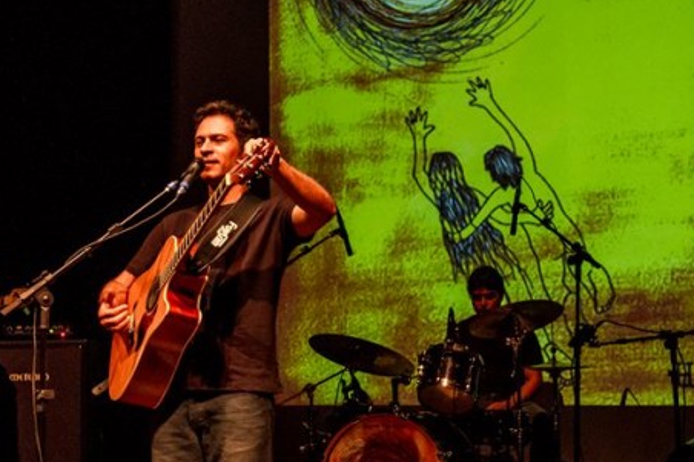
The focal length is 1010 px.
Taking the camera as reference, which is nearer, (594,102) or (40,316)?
(40,316)

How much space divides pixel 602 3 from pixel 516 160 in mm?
1068

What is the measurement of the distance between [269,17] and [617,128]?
2428 millimetres

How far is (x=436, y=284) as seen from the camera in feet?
20.1

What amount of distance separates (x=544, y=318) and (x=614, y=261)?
137cm

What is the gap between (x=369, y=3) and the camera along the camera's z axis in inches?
256

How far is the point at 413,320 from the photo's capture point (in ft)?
20.1

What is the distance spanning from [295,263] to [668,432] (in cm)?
250

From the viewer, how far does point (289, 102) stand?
660cm

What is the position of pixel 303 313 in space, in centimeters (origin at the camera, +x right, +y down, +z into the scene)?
(-27, 52, 638)

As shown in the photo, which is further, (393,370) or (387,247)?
(387,247)

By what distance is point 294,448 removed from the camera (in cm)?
655

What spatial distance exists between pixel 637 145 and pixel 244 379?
3639 millimetres

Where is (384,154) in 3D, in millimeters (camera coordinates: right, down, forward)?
(236, -480, 6320)

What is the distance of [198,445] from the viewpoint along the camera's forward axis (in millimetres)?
2982

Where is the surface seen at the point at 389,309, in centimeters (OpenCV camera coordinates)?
(26, 48, 619)

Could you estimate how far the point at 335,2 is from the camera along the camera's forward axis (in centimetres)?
657

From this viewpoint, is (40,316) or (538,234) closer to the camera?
(40,316)

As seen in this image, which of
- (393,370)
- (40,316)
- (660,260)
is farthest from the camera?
(660,260)

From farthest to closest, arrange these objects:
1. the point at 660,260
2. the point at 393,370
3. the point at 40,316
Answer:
the point at 660,260 > the point at 393,370 > the point at 40,316

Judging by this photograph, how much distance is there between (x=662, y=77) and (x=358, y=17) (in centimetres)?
196

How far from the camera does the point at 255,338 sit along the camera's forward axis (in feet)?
9.67

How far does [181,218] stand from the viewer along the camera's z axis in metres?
3.25
